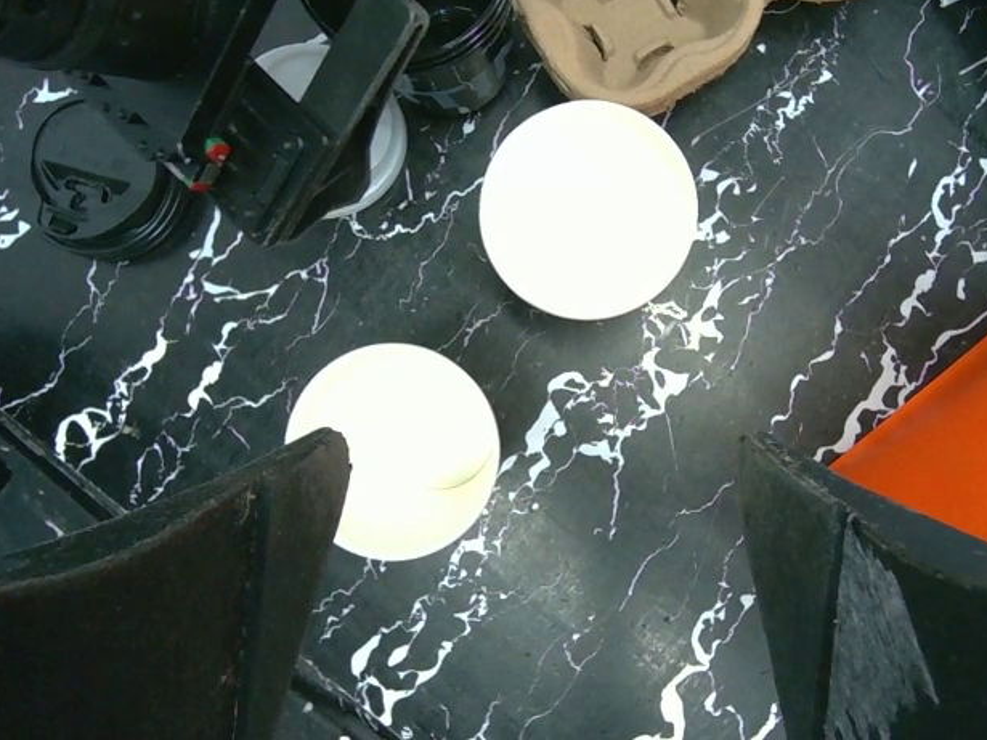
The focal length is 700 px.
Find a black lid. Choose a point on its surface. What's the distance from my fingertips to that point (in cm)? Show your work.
Where the fingertips would meet: at (535, 444), depth ≈ 14.9 cm
Black lid: at (114, 201), depth ≈ 35.8 cm
Ahead = object depth - fingertip depth = 35.8 - 14.9 = 20.9 cm
Right of the fingertips ≈ -23.0 cm
Down from the fingertips ≈ -10.1 cm
Straight-line distance = √(ahead² + right² + down²) = √(20.9² + (-23.0)² + (-10.1)²) = 32.7 cm
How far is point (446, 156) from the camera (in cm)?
37.5
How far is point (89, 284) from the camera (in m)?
0.381
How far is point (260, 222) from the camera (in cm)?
24.7
